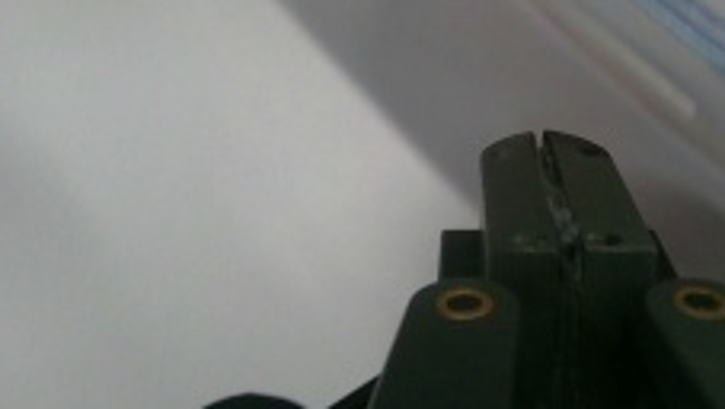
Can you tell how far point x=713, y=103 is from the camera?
~13.2 centimeters
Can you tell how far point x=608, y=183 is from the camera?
~9.0 centimeters
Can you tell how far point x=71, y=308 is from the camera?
~14.3 centimeters
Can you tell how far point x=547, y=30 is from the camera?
~14.8 centimeters
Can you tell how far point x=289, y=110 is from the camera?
~15.1 centimeters
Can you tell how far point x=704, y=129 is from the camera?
~12.6 centimeters
